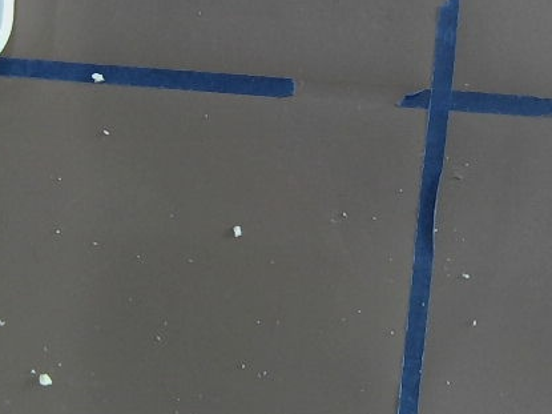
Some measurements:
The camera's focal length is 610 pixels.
How far into the scene is the point at (148,254), counting from the camera (meters)? Answer in JSON. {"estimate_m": 0.319}
Estimate the distance between the camera and the point at (61,384). Measure in meters. Answer in JSON. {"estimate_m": 0.328}
How far apart, point to point, are the point at (524,324) and the point at (61,384) (meters)? Answer in JSON. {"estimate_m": 0.238}
Depth estimate for the point at (73,48), please. Measure in meters. Answer in JSON. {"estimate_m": 0.316}
